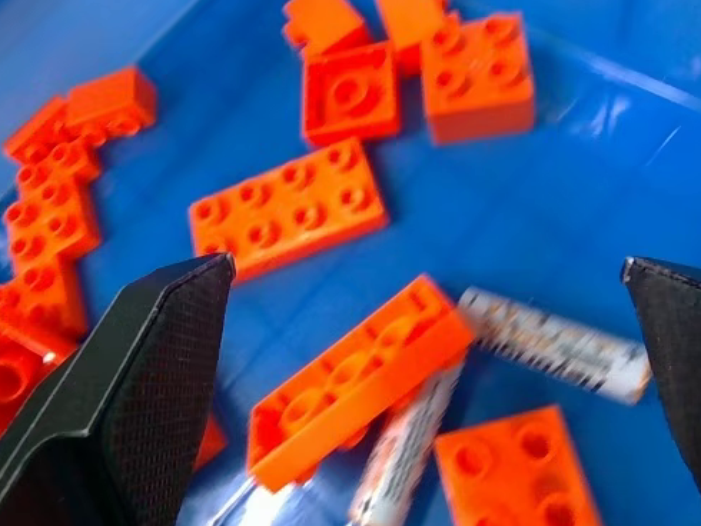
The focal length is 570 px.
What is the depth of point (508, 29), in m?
0.17
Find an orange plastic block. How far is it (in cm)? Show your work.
Location: (511, 470)
Edges: (455, 525), (589, 489)
Size in the image = sqrt((589 - 455)^2 + (525 - 489)^2) = 139 px
True size: about 3.1 cm
Depth = focal length * true size / size in the image = 570 * 3.1 / 139 = 12.7 cm
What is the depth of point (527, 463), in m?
0.13
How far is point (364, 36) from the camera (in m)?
0.20
